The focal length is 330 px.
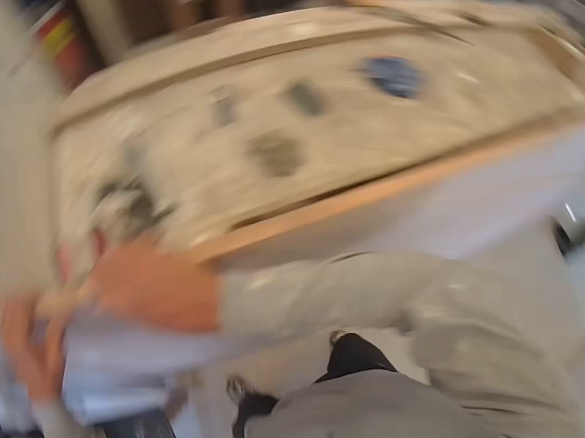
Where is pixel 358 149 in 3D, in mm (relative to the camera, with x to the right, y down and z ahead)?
(153, -162, 748)

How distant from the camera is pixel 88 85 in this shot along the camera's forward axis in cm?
80.3

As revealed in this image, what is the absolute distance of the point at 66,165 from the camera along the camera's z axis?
717 mm

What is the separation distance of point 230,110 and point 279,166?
20.9cm

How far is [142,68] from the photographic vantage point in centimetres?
82.1

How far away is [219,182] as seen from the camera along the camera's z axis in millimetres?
710

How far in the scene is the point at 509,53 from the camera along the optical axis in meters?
0.898

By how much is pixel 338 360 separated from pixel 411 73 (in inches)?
35.80

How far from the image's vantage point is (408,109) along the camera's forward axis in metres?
0.801

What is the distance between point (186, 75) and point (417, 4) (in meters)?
0.825

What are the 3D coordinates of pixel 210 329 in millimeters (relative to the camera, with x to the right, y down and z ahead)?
(-81, 107, 300)

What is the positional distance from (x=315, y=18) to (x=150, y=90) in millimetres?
531

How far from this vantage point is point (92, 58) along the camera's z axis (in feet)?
4.810

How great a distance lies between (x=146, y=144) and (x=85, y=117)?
0.785 ft

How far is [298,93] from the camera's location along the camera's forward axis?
2.616 feet

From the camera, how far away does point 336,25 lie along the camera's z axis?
864mm

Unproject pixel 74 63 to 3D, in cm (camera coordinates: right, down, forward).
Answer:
(-113.9, -77.9, 127.4)

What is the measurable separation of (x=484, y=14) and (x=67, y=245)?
155.2 cm
